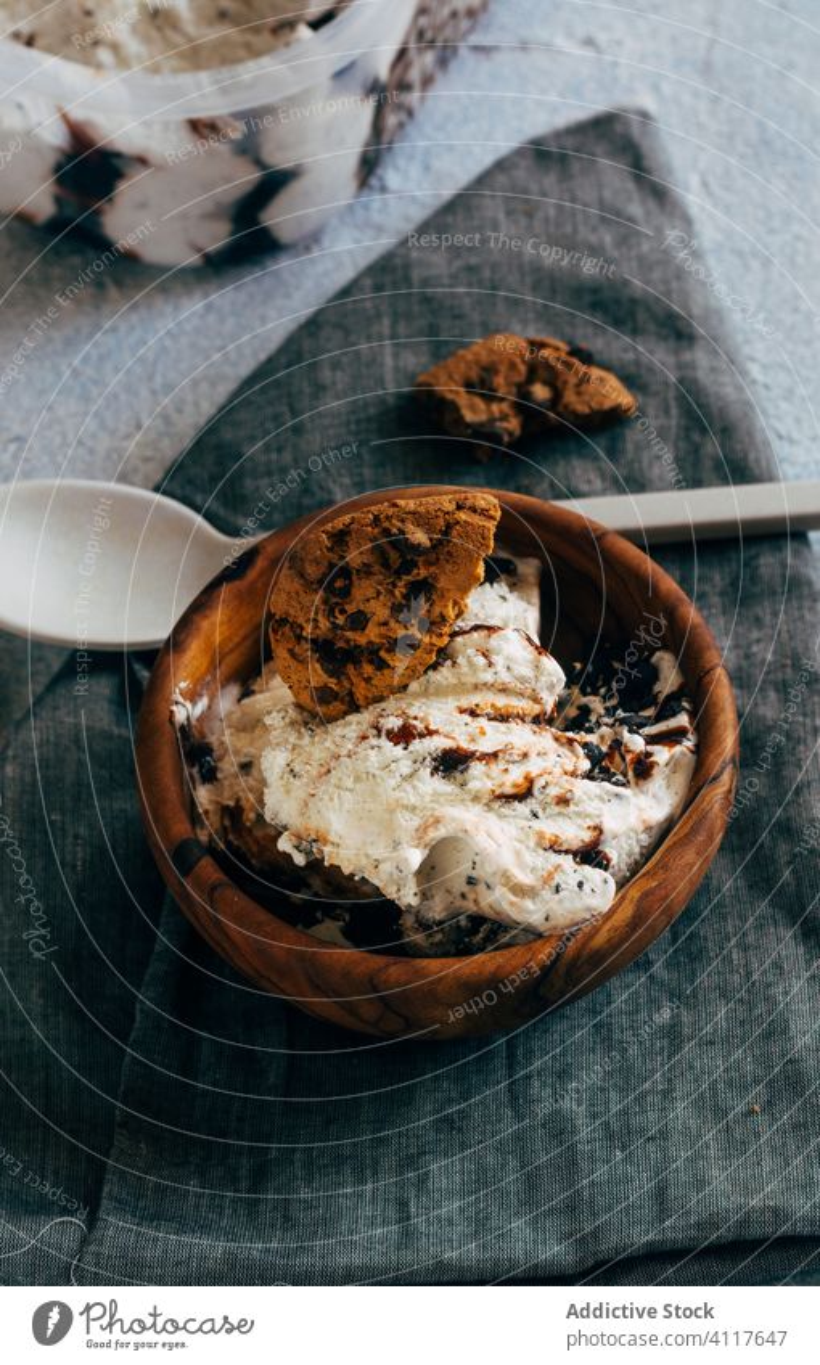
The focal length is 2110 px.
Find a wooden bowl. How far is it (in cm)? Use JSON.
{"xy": [484, 979], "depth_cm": 43.4}
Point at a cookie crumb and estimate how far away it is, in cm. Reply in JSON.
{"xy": [521, 391], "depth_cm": 57.5}
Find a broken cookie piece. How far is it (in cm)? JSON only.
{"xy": [377, 597], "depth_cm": 45.7}
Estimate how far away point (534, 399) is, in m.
0.573
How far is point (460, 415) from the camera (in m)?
0.569
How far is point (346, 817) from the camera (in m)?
0.450
